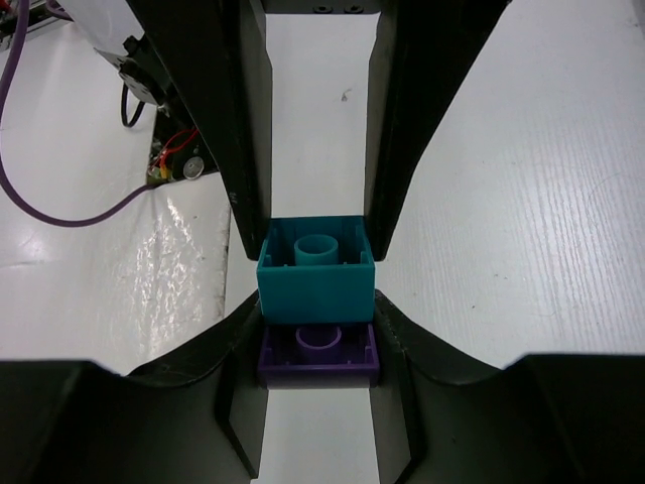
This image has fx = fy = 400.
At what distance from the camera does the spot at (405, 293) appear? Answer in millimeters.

348 millimeters.

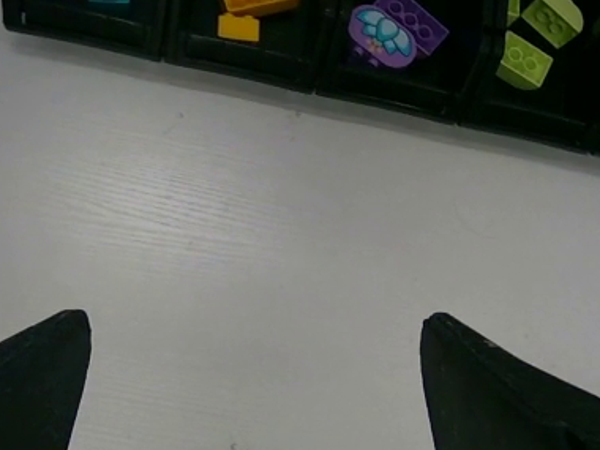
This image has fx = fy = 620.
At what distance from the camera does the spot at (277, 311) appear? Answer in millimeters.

478 millimeters.

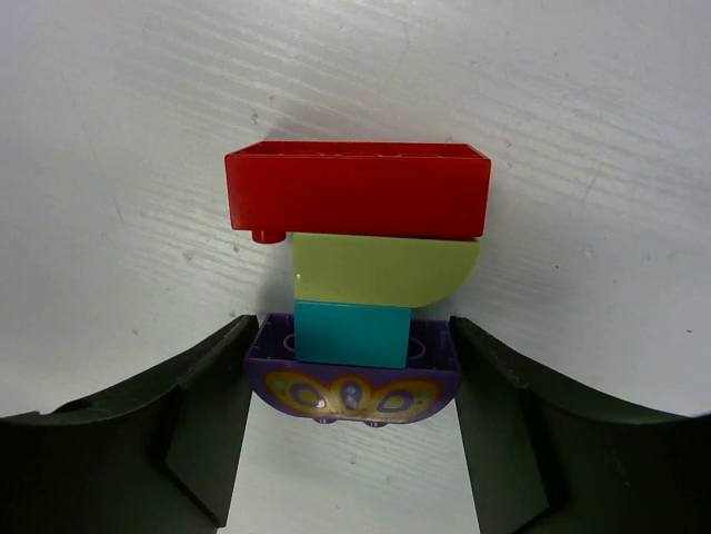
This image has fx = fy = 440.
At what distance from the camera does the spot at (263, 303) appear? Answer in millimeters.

154 millimeters.

